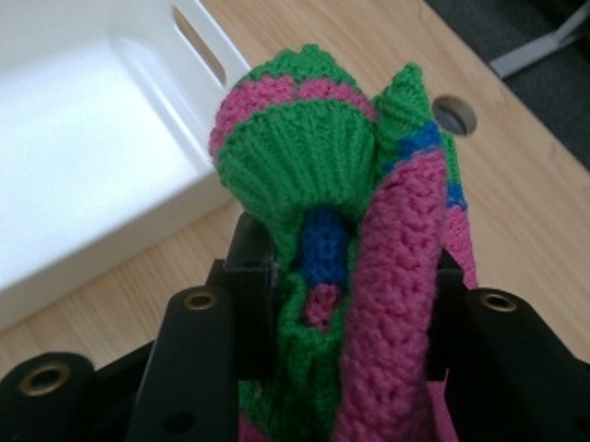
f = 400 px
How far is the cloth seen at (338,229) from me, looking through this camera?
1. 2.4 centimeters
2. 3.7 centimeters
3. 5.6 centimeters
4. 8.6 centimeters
4
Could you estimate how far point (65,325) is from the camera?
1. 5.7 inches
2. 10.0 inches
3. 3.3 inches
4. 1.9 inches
2
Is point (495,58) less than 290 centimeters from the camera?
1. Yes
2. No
1
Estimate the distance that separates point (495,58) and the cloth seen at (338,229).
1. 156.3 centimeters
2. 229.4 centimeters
1
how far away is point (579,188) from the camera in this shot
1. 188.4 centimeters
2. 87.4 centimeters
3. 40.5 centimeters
3
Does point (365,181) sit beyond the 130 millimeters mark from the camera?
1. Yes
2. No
2
